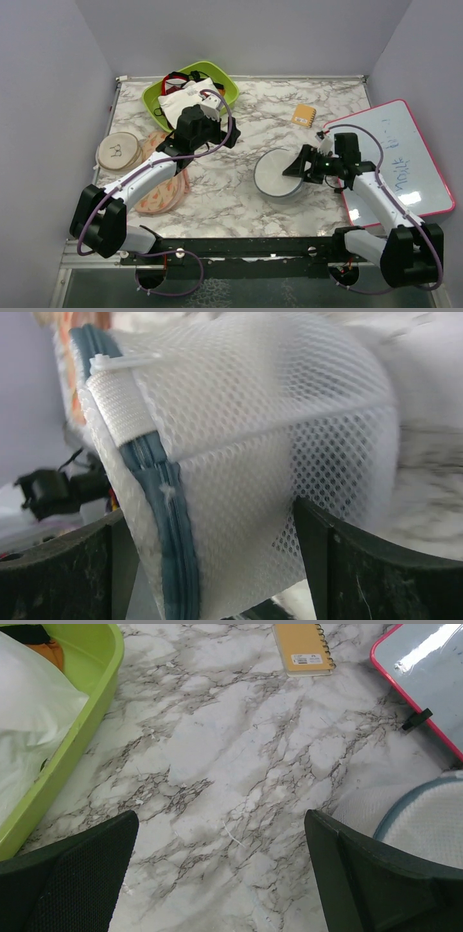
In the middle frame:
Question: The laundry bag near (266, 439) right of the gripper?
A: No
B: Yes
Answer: B

